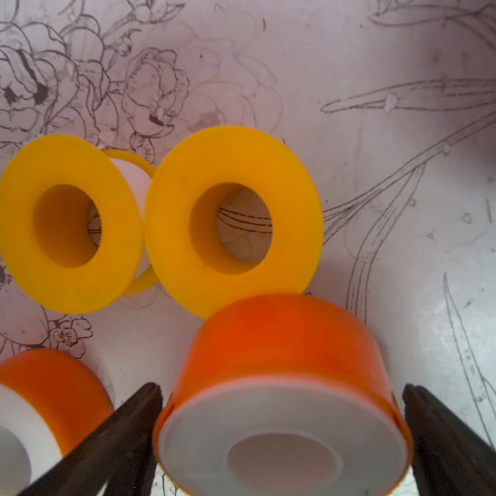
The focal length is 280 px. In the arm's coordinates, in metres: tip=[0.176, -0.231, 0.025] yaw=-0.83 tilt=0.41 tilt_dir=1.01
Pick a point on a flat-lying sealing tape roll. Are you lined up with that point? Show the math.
Flat-lying sealing tape roll: at (228, 157)
Where the gripper would land: (291, 370)
Offset right in the picture ≈ -0.017 m
Offset up in the picture ≈ 0.076 m
Picture right, in the arm's axes = (cos(yaw), sin(yaw)) = (cos(-0.83), sin(-0.83)) = (0.675, -0.738)
Picture up, in the arm's axes = (-sin(yaw), cos(yaw)) = (0.738, 0.675)
Move = offset right * picture right + offset up * picture up = -0.017 * (0.675, -0.738) + 0.076 * (0.738, 0.675) = (0.045, 0.064) m
Target = tip + move = (0.176, -0.231) + (0.045, 0.064) = (0.221, -0.167) m
Length of the move = sqrt(0.045^2 + 0.064^2) = 0.078 m
Lined up (within 0.02 m)? 0.078 >= 0.02, so no
